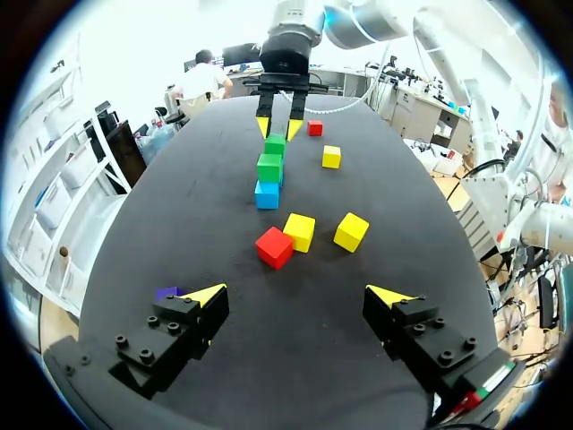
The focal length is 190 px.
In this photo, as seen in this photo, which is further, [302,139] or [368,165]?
[302,139]

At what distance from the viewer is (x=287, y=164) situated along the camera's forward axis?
0.341m

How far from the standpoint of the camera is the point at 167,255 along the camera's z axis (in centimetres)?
21.2

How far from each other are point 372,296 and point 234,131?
49.2 cm

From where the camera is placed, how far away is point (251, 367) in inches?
5.43

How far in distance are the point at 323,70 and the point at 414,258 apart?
8.598 ft

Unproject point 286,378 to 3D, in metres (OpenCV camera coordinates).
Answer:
(-0.009, 0.152, 0.132)

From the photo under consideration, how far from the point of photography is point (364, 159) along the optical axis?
1.191 ft

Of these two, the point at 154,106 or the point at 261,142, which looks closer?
the point at 261,142

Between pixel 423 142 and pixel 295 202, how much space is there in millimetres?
2175

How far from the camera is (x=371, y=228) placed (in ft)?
0.816

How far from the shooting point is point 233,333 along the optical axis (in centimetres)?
16.0

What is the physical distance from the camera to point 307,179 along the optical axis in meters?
0.313

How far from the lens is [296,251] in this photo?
0.225 metres

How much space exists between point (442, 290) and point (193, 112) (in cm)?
216.1

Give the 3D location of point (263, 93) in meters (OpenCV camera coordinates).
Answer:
(-0.050, -0.200, 0.250)

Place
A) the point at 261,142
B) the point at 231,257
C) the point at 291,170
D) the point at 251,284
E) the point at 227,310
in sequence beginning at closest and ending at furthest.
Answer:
the point at 227,310
the point at 251,284
the point at 231,257
the point at 291,170
the point at 261,142
